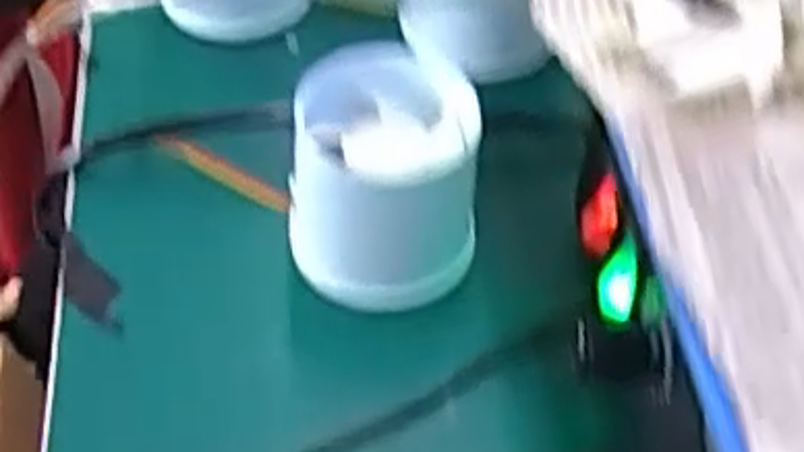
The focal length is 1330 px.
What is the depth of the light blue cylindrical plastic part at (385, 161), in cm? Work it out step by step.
Edges: (384, 41), (384, 313)
Physical span ≈ 7.9 cm
Span in the image = 313 - 41 = 272 px
Depth = focal length * physical span / span in the image = 1330 * 7.9 / 272 = 38.6 cm
